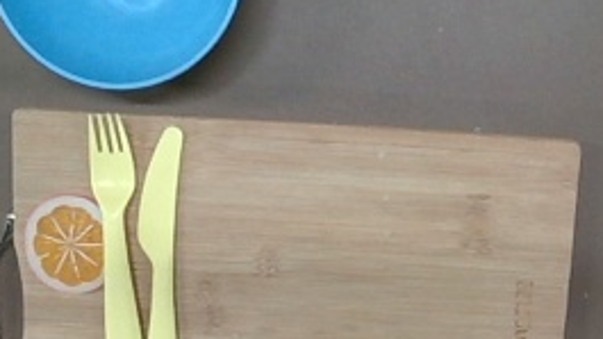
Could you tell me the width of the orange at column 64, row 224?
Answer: 4.5 cm
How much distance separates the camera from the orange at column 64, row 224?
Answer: 51.2 cm
